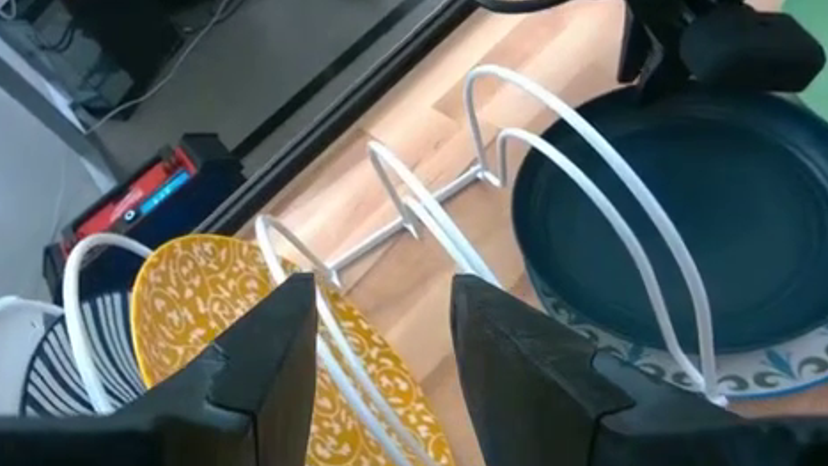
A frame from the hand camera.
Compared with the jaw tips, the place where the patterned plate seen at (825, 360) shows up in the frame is lower.
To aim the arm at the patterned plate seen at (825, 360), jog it 9.6 inches to the right and 4.9 inches down.
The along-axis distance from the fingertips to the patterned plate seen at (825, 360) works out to 6.0 inches.
